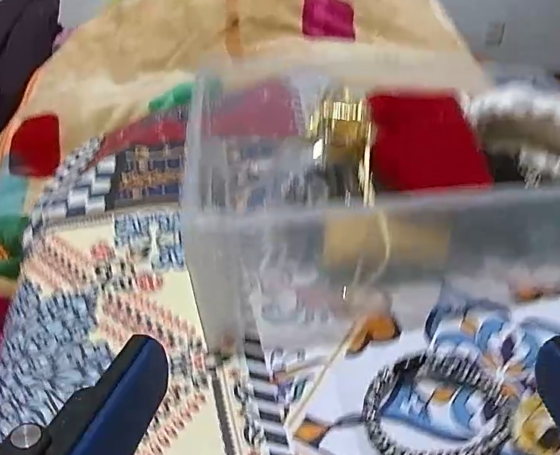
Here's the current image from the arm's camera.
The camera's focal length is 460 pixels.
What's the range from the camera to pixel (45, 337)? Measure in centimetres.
20.3 centimetres
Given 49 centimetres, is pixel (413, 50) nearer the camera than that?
no
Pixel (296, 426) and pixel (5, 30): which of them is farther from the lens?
pixel (5, 30)
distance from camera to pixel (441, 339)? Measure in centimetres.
20.2 centimetres
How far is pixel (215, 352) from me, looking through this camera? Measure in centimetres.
20.0 centimetres
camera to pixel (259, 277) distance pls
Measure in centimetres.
17.5 centimetres
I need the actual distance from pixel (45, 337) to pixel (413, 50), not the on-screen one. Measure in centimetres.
62.6 centimetres
